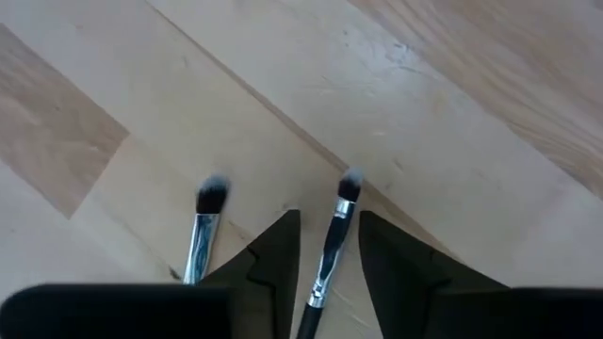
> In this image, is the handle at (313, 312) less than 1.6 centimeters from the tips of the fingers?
No
